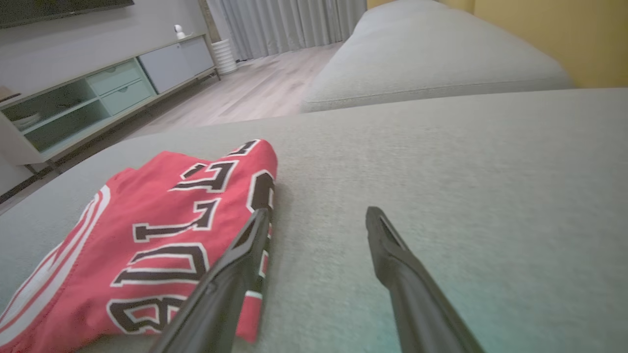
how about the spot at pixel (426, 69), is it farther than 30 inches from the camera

No.

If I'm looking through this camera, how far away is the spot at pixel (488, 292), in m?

I'd estimate 0.121 meters.

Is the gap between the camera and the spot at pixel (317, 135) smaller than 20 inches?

Yes.

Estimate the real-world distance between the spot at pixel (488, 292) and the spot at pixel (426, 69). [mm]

About 501 millimeters, straight-line.

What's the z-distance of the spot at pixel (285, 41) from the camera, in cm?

The camera is 330.7 centimeters from the spot at pixel (285, 41).

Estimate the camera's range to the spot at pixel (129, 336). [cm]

Approximately 14.8 centimeters.

